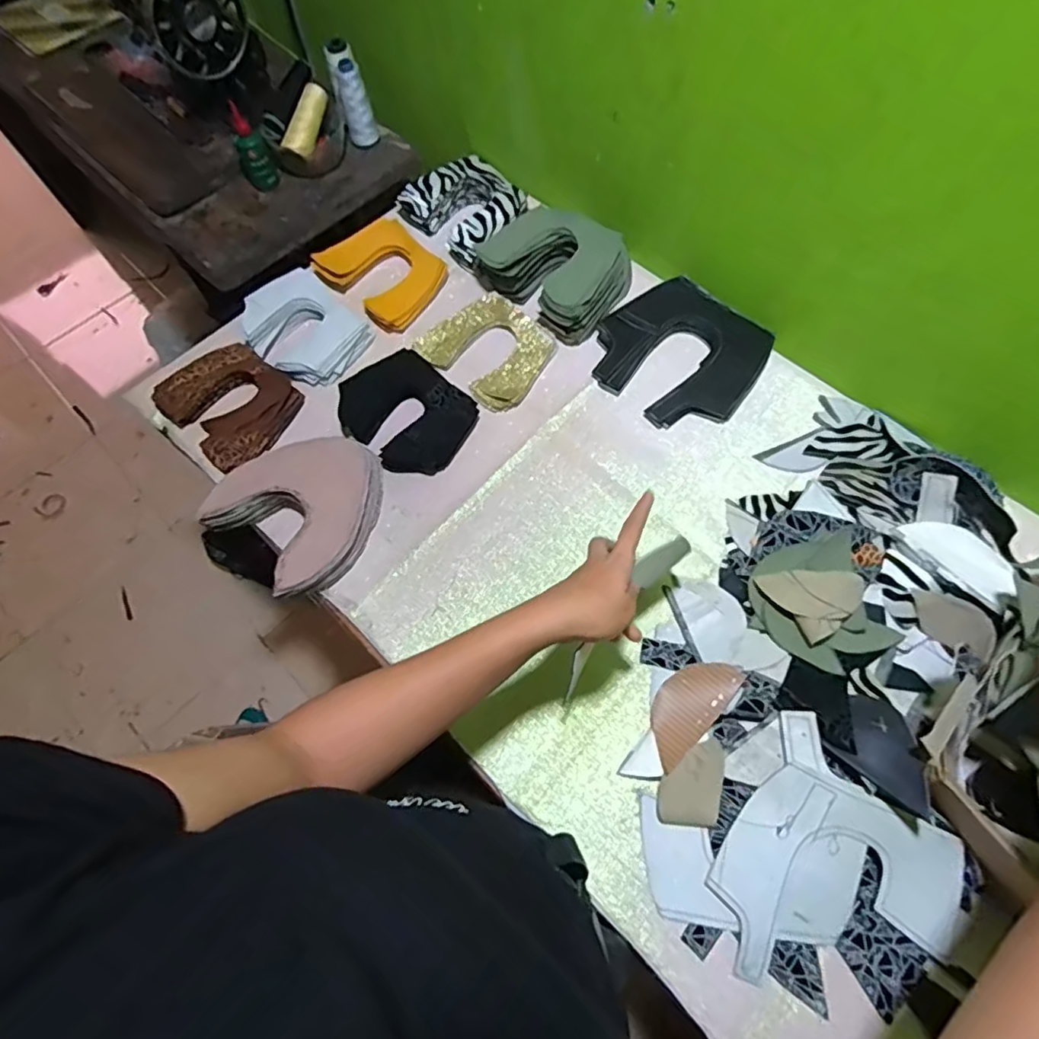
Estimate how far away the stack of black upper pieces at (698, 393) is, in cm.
73.6
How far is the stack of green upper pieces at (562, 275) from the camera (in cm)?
77.7
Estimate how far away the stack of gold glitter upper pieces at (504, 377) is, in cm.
75.6
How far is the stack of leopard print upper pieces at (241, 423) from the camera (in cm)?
73.6
